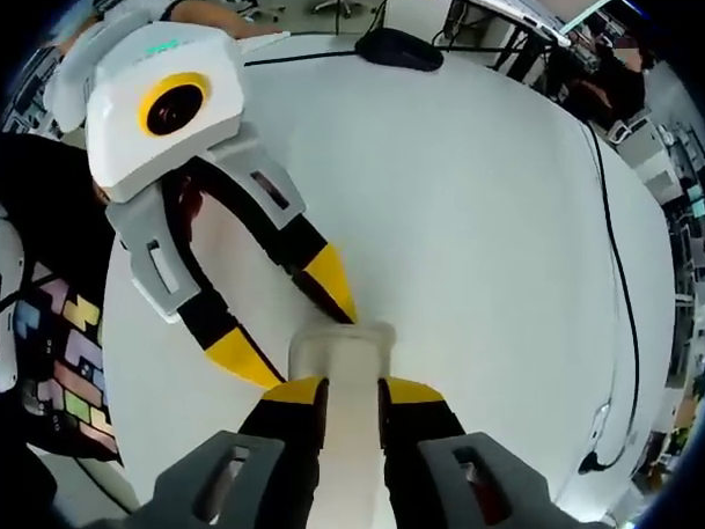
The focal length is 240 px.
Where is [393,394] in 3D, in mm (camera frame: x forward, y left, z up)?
(88, -16, -52)

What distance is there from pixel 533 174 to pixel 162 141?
0.925 ft

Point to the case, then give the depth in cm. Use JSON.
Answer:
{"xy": [351, 397], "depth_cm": 12.1}

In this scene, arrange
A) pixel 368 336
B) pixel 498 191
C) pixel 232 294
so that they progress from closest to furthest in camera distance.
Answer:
pixel 368 336
pixel 232 294
pixel 498 191

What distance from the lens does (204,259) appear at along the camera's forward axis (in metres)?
0.155

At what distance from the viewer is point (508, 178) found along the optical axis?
17.8cm

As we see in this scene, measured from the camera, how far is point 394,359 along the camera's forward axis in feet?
0.484

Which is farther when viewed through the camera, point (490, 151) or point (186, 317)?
point (490, 151)

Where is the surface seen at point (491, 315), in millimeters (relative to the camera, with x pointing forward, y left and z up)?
(155, -101, -37)

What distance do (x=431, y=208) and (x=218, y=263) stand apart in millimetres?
158

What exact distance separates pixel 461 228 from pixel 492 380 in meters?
0.117

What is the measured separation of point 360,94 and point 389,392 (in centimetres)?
23.3

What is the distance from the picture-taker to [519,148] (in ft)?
0.614

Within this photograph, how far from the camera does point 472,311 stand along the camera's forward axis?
15.5cm

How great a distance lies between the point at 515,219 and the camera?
0.171 metres

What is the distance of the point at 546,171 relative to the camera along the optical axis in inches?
7.28

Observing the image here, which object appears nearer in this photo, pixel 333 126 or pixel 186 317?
pixel 186 317

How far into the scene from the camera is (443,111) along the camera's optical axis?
18.9cm
